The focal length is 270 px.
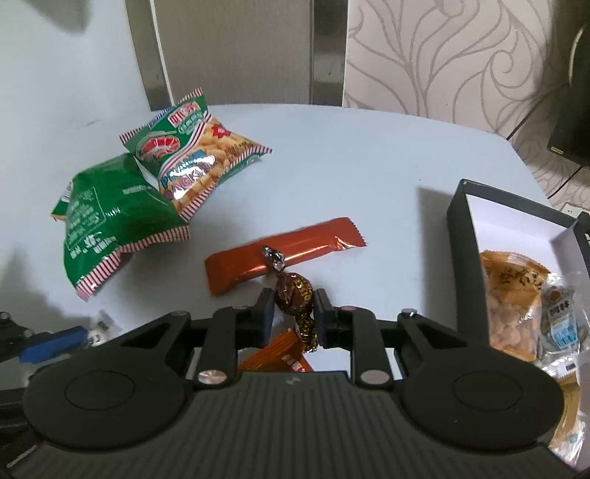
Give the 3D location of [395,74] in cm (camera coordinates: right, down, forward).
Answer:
(19.4, -29.2, 43.4)

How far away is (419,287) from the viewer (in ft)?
0.62

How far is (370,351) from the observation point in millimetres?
65

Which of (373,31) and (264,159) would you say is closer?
(264,159)

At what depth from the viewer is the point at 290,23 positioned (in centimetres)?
35.2

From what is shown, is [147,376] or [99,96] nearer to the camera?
[147,376]

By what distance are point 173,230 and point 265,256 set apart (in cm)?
7.6

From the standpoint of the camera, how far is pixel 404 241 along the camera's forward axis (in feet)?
0.71

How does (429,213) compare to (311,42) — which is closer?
(429,213)

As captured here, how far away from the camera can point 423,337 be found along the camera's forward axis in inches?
2.71

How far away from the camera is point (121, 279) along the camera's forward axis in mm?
190

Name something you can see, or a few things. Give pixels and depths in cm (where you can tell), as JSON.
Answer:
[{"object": "black box", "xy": [457, 221], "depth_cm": 20.3}, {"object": "orange-red bar", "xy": [311, 241], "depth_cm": 20.4}, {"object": "brown foil candy", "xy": [295, 293]}, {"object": "small orange packet", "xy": [280, 355], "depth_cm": 11.9}, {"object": "grey panel", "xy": [236, 51], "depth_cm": 40.2}]

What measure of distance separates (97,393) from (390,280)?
0.19m

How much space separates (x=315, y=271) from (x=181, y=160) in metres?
0.15

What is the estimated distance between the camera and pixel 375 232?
0.730 ft

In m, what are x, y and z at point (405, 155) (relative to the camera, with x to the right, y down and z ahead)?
(0.134, -0.087, 0.297)

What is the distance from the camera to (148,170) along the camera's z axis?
0.24 meters

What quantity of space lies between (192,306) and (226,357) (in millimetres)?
130
